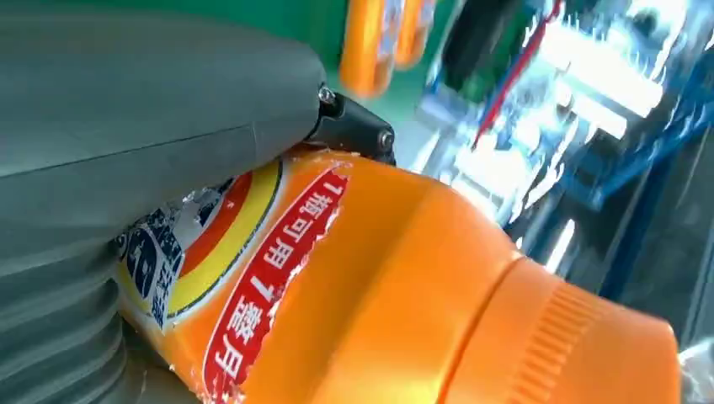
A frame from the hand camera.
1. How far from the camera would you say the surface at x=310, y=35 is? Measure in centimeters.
48.7 cm.
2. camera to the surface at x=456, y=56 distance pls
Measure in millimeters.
1008 mm.
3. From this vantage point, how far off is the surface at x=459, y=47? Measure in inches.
38.9 in.
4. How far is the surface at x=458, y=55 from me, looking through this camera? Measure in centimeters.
100.3 cm.
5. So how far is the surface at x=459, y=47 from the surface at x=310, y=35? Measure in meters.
0.638 m.
